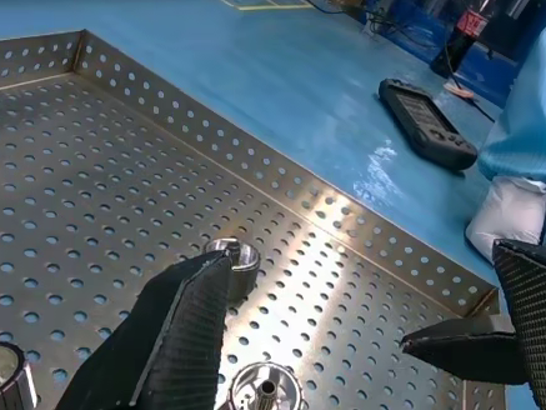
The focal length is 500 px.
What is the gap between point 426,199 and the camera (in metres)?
0.580

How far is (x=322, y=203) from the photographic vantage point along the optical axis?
389mm

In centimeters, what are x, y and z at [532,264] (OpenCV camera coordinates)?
(4.7, 1.1, 8.5)

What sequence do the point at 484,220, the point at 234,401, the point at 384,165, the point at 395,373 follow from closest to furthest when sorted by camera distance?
1. the point at 234,401
2. the point at 395,373
3. the point at 484,220
4. the point at 384,165

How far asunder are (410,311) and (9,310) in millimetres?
256

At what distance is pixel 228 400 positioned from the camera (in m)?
0.236

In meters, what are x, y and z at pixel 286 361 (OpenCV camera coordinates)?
(0.008, 0.088, 0.276)

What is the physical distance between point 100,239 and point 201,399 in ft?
0.737

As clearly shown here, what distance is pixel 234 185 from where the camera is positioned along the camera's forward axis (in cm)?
39.3

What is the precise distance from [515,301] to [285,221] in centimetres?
29.4

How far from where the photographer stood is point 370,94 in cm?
81.0

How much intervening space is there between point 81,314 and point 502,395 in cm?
23.6

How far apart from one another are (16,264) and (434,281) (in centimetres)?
28.2

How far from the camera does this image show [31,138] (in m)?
0.335

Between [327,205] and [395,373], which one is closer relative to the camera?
[395,373]

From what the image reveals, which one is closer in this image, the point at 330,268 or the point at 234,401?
the point at 234,401

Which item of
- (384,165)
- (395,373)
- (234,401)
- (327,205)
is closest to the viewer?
(234,401)

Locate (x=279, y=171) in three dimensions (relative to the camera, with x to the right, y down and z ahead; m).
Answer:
(0.006, -0.026, 0.393)

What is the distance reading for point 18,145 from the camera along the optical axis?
12.70 inches

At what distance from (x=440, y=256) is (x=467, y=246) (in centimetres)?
18.4

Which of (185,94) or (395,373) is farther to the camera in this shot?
(185,94)

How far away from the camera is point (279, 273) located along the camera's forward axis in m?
0.337

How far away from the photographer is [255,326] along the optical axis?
0.951ft
